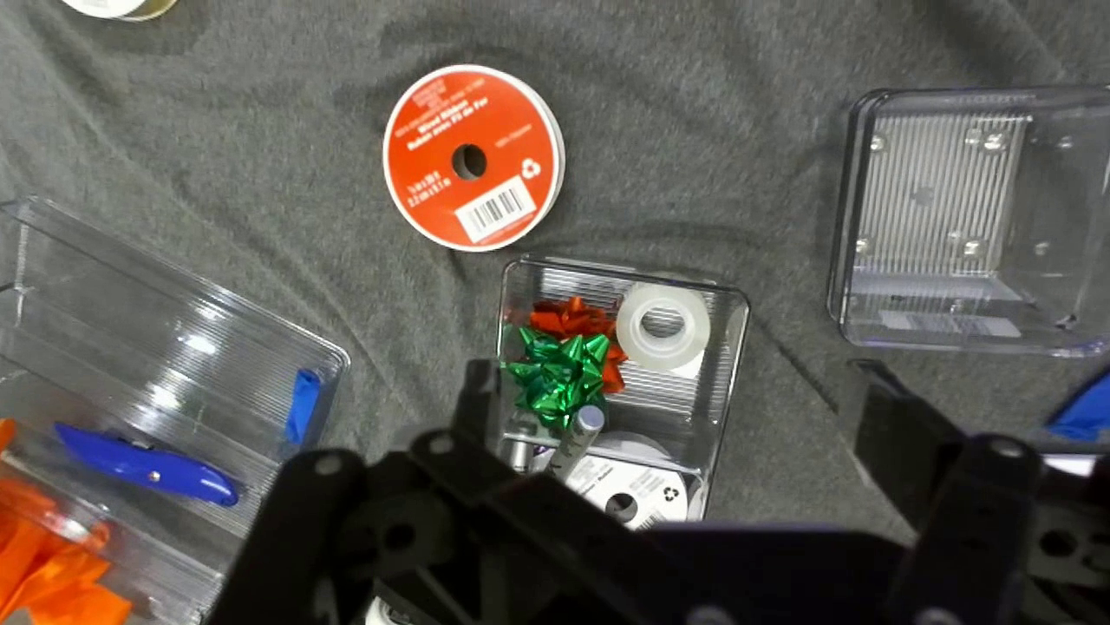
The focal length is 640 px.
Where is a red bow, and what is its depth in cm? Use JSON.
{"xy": [568, 316], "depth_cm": 37.6}
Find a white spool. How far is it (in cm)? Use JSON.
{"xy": [655, 495], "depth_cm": 38.0}
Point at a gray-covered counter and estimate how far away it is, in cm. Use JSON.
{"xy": [261, 130], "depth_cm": 39.4}
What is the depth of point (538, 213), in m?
0.355
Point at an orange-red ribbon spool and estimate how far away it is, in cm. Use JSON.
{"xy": [486, 143], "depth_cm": 34.8}
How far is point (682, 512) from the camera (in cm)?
38.6
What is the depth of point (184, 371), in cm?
46.3
